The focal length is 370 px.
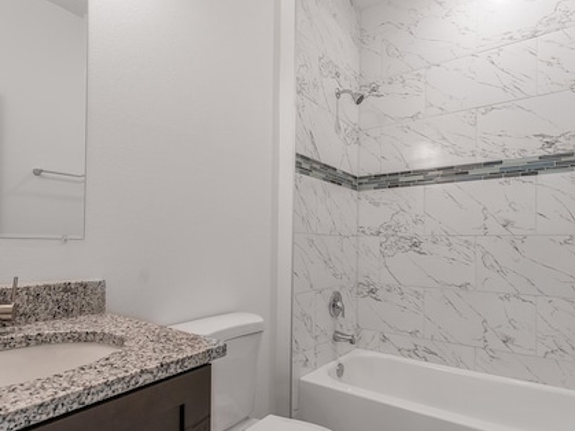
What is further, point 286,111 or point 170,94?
point 286,111

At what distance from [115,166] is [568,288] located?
7.34 ft

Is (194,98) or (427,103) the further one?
(427,103)

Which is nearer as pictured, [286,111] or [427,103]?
[286,111]

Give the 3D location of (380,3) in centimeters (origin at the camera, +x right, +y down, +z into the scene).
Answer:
(64, -146, 271)

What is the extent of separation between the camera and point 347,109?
2604 millimetres

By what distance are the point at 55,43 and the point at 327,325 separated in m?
1.90

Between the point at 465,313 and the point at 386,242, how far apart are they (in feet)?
2.12

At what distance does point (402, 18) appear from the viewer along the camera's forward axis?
2.60 m

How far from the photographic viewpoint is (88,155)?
1187 millimetres

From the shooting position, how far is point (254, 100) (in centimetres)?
193

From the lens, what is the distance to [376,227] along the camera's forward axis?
2574 mm

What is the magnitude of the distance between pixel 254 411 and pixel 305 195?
1.17m

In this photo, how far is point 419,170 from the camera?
2.44 m

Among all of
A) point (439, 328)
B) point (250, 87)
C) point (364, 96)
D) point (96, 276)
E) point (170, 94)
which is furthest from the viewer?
point (364, 96)

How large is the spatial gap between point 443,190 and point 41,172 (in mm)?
2110

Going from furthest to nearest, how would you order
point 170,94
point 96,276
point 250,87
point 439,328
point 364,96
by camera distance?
point 364,96 → point 439,328 → point 250,87 → point 170,94 → point 96,276

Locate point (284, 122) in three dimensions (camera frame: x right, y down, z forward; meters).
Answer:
(-0.02, -0.50, 2.05)

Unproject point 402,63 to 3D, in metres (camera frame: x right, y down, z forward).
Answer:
(0.76, -1.00, 2.57)

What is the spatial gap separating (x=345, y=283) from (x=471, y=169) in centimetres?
103

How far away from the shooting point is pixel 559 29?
2.11 m

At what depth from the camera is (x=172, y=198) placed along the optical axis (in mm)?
1449

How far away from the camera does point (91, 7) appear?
1220mm
